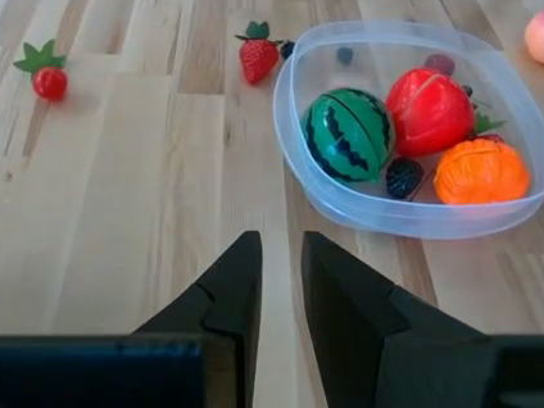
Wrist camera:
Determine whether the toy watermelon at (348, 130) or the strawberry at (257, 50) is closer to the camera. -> the toy watermelon
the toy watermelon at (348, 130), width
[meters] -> 0.053 meters
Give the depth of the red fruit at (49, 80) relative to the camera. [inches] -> 12.2 inches
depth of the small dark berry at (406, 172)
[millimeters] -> 266 millimeters
